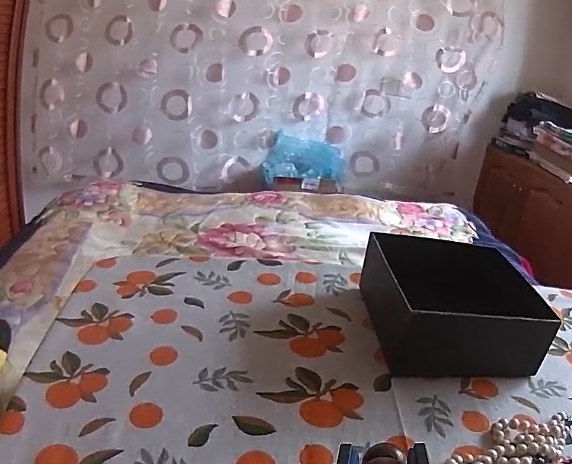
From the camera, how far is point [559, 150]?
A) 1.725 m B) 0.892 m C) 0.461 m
A)
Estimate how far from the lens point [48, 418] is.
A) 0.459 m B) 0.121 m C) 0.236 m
C)
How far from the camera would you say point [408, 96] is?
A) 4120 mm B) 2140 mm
B)
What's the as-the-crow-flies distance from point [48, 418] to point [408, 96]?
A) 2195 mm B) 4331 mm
A)
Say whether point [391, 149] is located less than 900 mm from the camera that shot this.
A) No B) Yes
A)
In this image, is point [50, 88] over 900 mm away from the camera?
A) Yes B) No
A)
